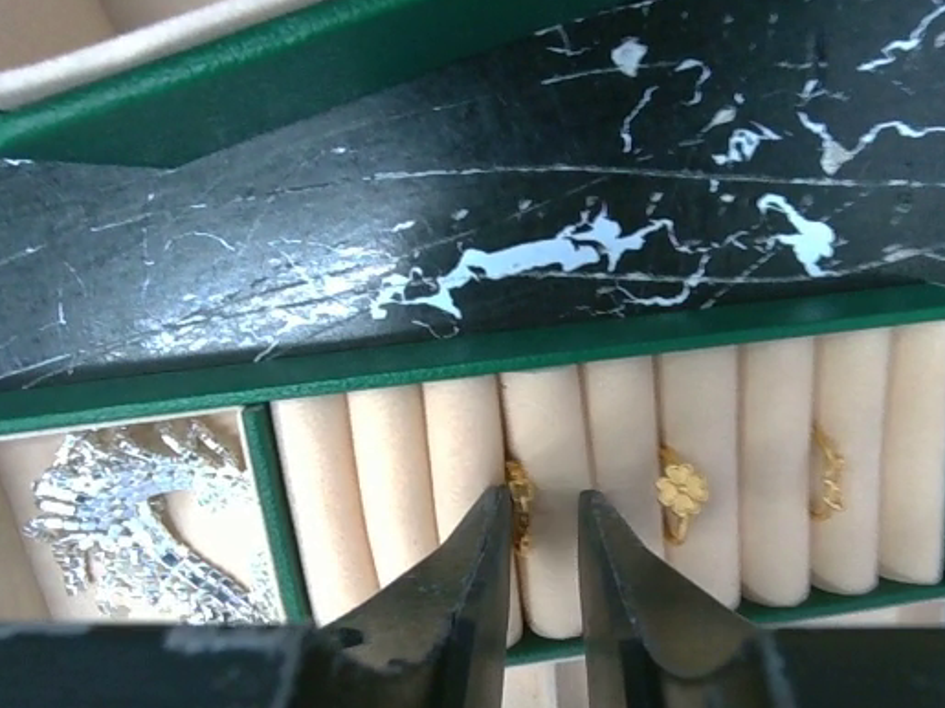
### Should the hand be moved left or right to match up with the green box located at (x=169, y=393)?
left

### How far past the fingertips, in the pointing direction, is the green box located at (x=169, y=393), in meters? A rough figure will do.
roughly 0.01m

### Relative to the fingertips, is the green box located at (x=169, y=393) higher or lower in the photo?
higher

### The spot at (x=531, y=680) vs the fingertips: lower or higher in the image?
lower

